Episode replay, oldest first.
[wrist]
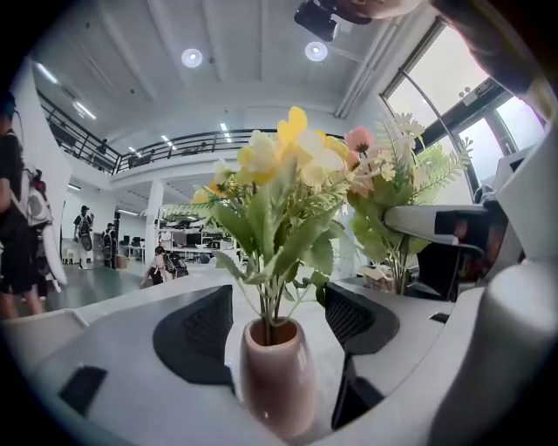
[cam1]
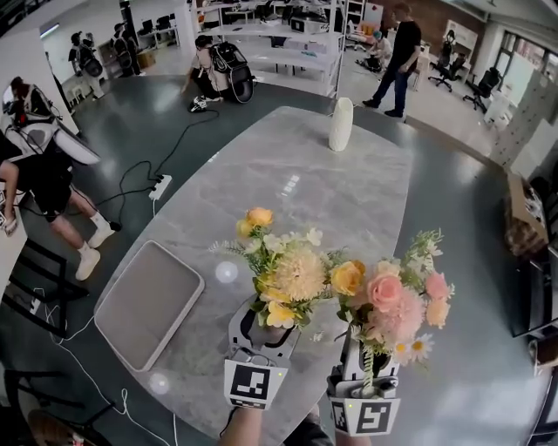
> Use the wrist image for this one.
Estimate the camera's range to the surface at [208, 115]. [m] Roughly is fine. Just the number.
3.3
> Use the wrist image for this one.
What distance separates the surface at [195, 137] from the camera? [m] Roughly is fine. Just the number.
2.8
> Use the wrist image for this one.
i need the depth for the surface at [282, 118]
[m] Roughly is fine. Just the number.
3.2
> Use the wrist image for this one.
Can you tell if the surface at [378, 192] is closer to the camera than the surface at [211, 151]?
yep
